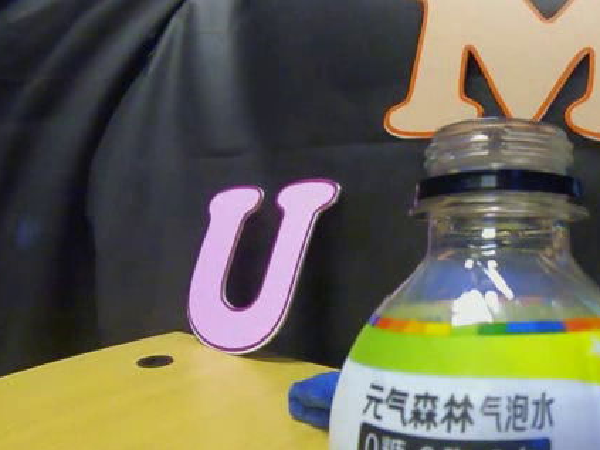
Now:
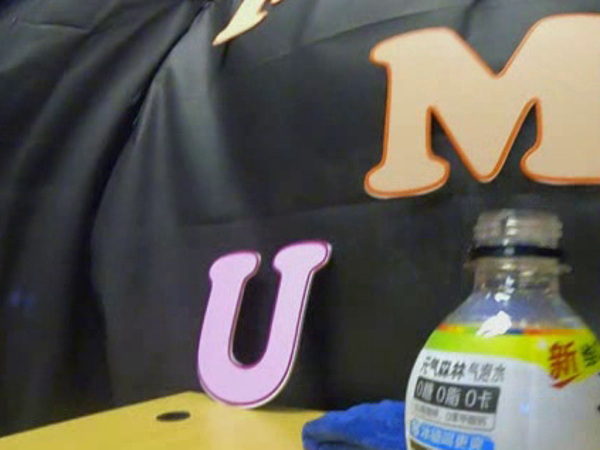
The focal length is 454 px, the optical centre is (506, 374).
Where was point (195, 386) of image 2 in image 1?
[183, 327]
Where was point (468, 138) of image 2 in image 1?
[508, 82]
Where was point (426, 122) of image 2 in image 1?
[461, 62]
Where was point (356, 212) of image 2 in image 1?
[373, 151]
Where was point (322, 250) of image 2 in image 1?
[331, 189]
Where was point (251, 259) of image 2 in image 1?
[255, 194]
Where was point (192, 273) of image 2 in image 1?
[191, 207]
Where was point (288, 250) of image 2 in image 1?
[294, 187]
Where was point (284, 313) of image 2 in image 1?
[283, 253]
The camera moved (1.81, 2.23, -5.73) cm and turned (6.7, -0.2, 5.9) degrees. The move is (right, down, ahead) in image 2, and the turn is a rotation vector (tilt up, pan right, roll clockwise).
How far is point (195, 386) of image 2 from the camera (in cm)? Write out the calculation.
In image 1: (183, 327)
Lens distortion: too large to triangulate
Depth by eye ≈ 83.3 cm
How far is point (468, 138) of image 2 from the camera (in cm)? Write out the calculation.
In image 1: (508, 82)
Lens distortion: too large to triangulate
Depth by eye ≈ 55.5 cm
